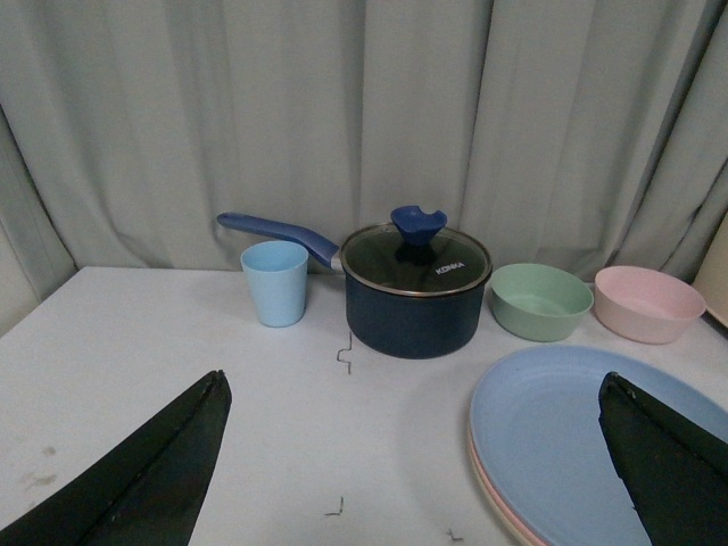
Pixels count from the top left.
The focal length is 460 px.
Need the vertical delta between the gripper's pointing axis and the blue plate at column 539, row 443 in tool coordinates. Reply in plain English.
Viewed through the wrist-mounted camera, the blue plate is displaced vertically from the gripper's boresight by 24.7 centimetres down.

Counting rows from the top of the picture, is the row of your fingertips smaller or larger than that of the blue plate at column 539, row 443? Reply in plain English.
The row number is smaller for the fingertips.

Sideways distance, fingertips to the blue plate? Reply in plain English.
The side-to-side move that centers the gripper on the blue plate is 14.3 centimetres to the right.

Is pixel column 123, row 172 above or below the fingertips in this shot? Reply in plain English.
In the shot, pixel column 123, row 172 is above the fingertips.

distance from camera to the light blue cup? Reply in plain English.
The light blue cup has a depth from the camera of 51.9 centimetres.

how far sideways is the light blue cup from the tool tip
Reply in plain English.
The off-center distance of the light blue cup from the gripper centerline is 9.6 centimetres to the left.

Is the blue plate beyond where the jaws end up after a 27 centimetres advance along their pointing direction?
No

